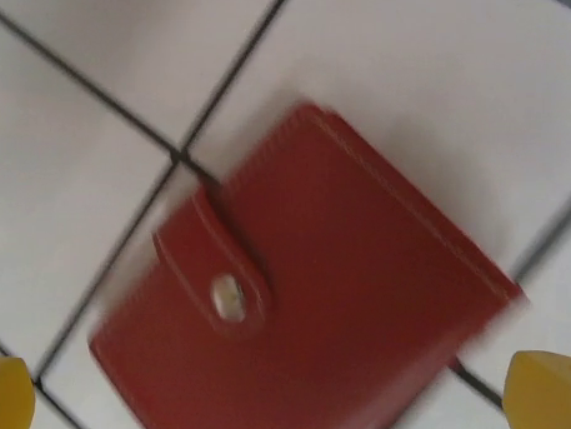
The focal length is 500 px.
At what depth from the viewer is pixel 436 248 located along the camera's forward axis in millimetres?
125

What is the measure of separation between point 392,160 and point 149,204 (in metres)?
0.079

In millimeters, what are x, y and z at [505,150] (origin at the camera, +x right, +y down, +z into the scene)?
(59, -17, 135)

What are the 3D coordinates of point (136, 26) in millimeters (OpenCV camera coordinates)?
(-50, -62, 159)

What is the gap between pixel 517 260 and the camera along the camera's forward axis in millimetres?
135

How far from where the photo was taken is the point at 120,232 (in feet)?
0.536

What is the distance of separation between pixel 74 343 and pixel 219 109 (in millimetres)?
96

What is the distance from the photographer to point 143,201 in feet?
0.529

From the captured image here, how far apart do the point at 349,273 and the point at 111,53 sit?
0.107 m

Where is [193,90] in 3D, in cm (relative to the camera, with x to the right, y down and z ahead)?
(-3.0, -4.0, 15.5)

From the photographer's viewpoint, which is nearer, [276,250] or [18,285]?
[276,250]

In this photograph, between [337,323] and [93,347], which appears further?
[93,347]

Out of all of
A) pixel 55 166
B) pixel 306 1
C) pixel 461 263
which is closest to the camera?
pixel 461 263

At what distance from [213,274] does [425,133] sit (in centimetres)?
7.1

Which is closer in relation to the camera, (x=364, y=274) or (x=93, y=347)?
(x=364, y=274)

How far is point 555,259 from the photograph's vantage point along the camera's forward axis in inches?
5.23

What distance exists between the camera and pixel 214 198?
14.1 centimetres

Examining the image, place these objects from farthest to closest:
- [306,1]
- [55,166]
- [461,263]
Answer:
[55,166] → [306,1] → [461,263]

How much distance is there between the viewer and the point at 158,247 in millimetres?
143

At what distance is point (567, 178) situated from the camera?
131 millimetres

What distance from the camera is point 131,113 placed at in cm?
16.1

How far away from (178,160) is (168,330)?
0.053 m
